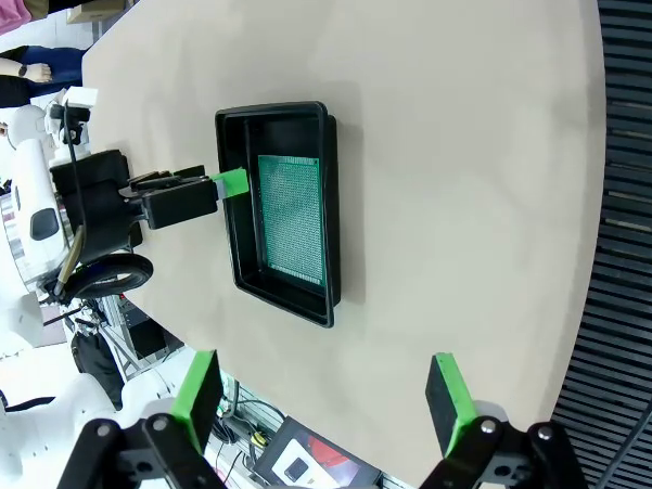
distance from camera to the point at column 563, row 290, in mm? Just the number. 215
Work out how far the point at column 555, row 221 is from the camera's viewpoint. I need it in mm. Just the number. 207
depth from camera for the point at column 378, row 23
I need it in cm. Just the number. 24.4
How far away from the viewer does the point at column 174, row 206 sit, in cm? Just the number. 29.3
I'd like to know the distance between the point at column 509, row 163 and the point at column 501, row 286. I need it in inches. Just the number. 3.3
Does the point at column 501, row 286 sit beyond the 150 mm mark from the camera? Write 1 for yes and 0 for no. 1
